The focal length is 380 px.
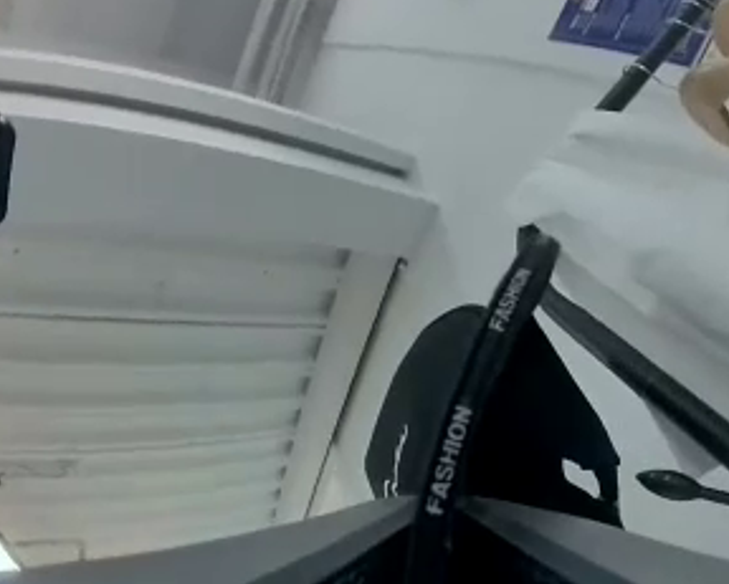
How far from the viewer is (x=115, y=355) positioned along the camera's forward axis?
4.767 feet

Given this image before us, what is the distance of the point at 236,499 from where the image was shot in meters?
2.261

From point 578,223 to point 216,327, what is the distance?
1.535 m

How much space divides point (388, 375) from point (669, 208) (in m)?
1.390

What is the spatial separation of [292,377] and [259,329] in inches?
14.02

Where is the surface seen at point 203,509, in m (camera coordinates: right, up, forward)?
(-1.052, -1.327, 2.185)

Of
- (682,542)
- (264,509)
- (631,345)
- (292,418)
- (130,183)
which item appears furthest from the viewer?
(264,509)

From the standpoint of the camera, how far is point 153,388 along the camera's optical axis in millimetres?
1602

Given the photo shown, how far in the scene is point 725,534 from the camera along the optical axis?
1.450ft

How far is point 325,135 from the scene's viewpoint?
134.4cm

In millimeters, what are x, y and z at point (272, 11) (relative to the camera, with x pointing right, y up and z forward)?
(-787, 2149, 2664)

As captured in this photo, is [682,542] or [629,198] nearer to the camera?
[629,198]

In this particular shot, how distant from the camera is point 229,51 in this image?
111.02 inches

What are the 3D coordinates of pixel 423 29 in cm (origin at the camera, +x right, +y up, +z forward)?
(21.8, 116.8, 151.7)

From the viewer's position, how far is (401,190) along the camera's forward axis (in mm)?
1266

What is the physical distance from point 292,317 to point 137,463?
114.2cm

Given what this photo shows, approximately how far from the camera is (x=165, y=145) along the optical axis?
3.076 ft

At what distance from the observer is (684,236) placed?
0.632 feet

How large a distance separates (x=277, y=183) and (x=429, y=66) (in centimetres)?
87.3

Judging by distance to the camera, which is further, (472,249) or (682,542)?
(472,249)

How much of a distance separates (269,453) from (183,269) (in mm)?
1254

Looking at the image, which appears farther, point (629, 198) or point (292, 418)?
point (292, 418)

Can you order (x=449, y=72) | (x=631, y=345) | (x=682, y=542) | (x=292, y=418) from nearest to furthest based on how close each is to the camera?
(x=631, y=345)
(x=682, y=542)
(x=449, y=72)
(x=292, y=418)
